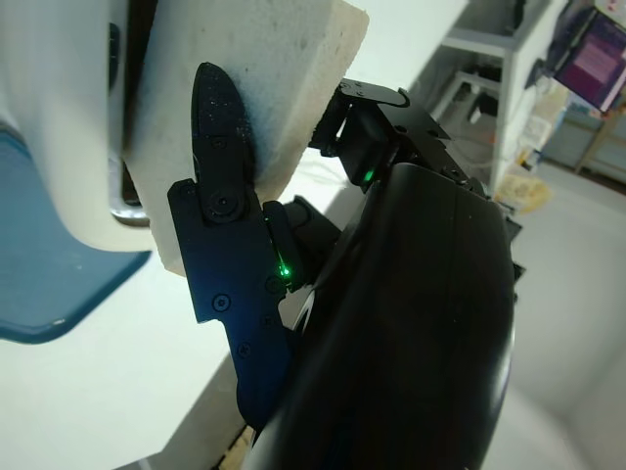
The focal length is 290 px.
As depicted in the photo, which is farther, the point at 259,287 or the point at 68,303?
the point at 68,303

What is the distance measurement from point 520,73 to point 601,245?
3.41 metres

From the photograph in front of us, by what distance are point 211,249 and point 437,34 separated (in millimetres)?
619

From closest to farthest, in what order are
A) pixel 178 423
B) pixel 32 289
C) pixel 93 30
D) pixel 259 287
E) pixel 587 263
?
pixel 259 287 < pixel 93 30 < pixel 32 289 < pixel 178 423 < pixel 587 263

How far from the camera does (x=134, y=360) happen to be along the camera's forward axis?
445 mm

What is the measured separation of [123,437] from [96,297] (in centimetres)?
36.1

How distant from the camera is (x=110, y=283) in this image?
34.8cm

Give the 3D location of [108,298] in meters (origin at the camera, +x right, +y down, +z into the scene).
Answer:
(-0.237, 0.083, 0.358)

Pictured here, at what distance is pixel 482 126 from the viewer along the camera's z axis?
93.01 inches

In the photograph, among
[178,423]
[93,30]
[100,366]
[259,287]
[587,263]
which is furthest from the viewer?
[587,263]

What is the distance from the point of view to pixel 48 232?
279mm

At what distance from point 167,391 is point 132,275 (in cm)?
31.2

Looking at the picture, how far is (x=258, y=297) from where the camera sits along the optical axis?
0.232 feet

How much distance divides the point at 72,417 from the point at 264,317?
1.767 feet

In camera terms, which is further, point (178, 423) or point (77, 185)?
point (178, 423)

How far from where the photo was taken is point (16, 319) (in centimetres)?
29.5

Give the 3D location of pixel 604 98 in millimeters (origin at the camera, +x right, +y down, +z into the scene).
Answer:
(1065, -462, 993)

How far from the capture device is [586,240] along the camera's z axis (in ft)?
10.35

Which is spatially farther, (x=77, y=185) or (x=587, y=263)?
(x=587, y=263)

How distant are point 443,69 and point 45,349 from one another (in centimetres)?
229.3

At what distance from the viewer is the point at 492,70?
2.03 meters

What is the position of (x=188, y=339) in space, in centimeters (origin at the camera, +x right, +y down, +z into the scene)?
(-19.7, 18.9, 50.9)

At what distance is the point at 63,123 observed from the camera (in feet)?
0.37
